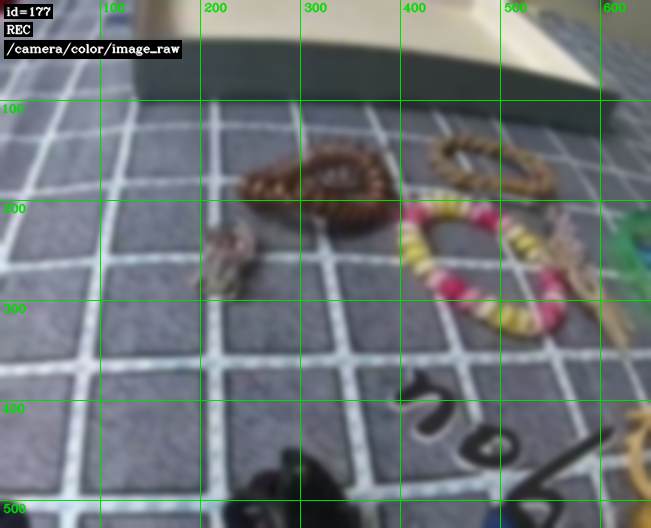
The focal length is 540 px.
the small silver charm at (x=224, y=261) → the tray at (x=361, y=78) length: 0.139 metres
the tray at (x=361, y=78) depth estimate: 0.264 metres
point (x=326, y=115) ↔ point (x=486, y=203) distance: 0.088 metres
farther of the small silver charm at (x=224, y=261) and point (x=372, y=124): point (x=372, y=124)
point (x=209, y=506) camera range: 0.123 metres
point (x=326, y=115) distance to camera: 0.262 metres
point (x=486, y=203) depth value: 0.234 metres
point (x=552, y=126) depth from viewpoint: 0.311 metres
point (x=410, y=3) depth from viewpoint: 0.428 metres
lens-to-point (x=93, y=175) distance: 0.205 metres
